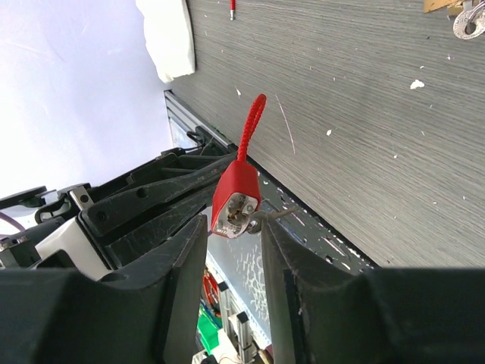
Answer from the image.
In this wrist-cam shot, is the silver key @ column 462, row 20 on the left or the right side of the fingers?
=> Right.
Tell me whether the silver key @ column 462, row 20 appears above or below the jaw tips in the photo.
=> Above.
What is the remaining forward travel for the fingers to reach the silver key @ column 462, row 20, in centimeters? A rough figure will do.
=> About 11 cm.
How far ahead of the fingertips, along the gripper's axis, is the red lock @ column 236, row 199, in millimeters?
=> About 10 mm.
